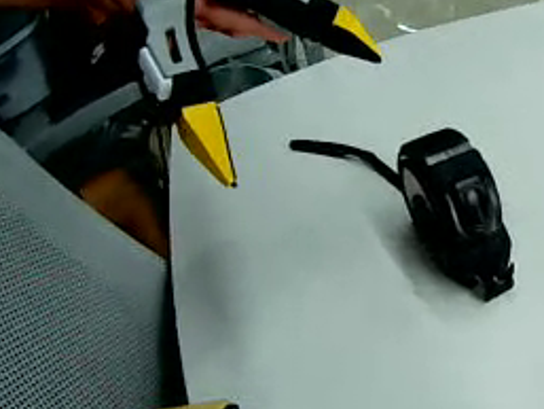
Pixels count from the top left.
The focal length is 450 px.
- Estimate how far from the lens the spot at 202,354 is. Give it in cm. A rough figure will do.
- 31 centimetres
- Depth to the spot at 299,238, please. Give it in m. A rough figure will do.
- 0.37 metres
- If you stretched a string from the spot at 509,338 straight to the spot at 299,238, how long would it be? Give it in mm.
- 184 millimetres
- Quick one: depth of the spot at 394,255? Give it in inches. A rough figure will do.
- 12 inches
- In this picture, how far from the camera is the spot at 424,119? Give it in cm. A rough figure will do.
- 43 centimetres
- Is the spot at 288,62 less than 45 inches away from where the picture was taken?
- nope
